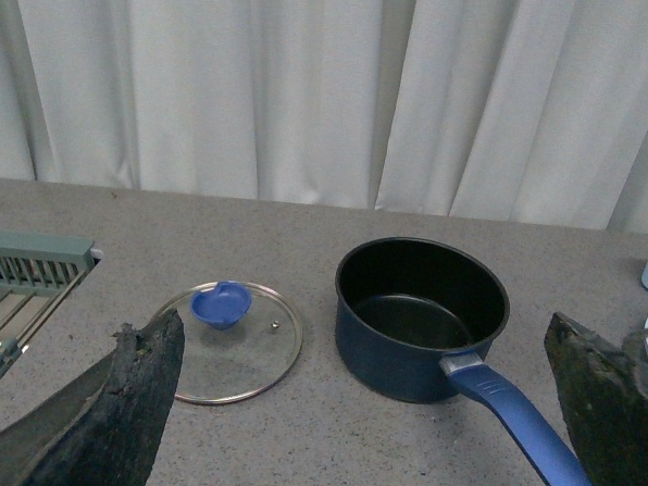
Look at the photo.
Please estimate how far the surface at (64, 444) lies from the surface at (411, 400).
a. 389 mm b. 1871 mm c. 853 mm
a.
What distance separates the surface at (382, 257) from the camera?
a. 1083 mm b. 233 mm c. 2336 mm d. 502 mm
d.
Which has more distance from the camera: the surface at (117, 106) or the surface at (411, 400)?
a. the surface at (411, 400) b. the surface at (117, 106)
b.
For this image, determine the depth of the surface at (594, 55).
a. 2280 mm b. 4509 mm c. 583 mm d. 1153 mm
c.
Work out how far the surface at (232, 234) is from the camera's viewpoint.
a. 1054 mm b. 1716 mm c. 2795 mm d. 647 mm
d.
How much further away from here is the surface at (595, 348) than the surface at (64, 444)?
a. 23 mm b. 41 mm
a.
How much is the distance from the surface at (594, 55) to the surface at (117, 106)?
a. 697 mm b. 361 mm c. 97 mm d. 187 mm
a.
